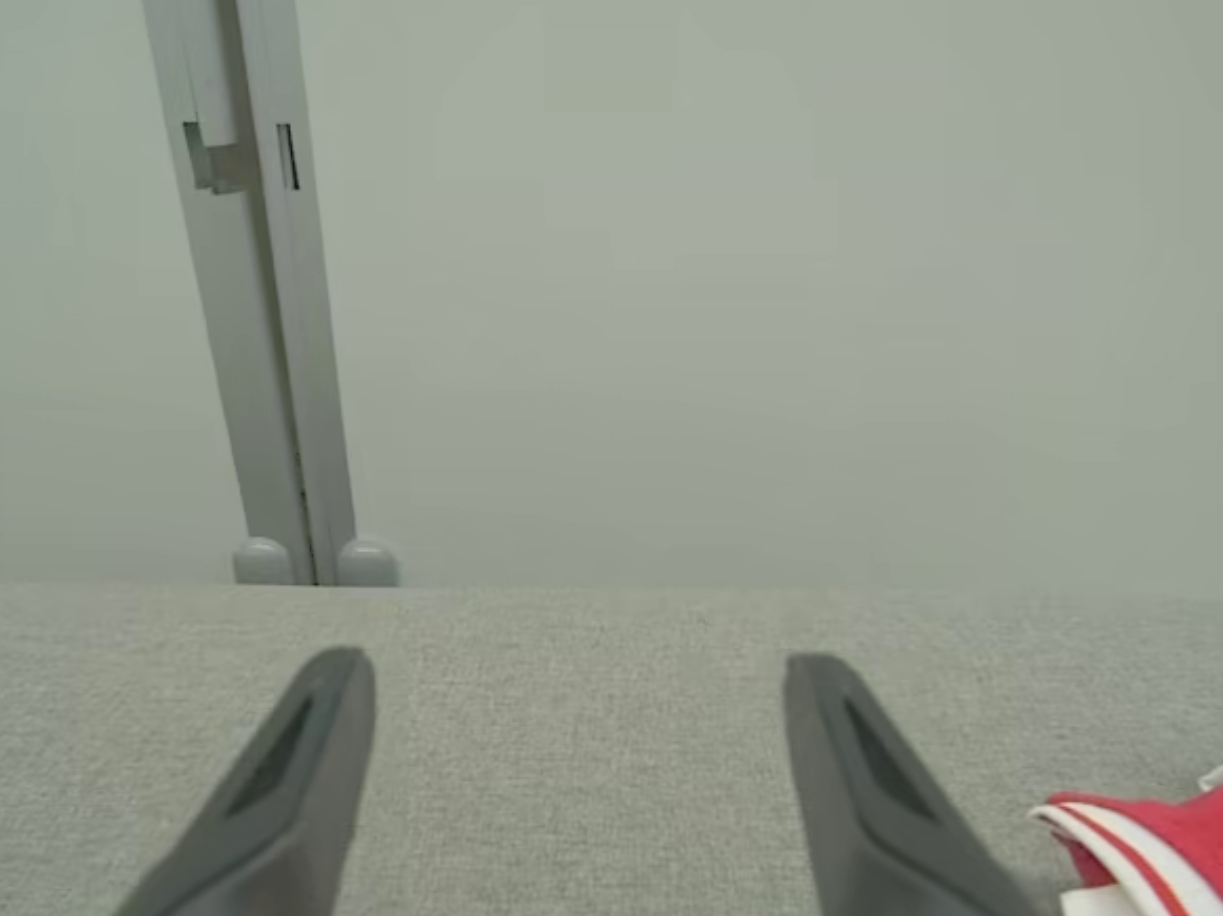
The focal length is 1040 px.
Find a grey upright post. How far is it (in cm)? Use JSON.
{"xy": [249, 222], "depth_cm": 61.2}
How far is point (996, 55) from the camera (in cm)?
55.3
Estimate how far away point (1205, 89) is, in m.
0.555
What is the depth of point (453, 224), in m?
0.607
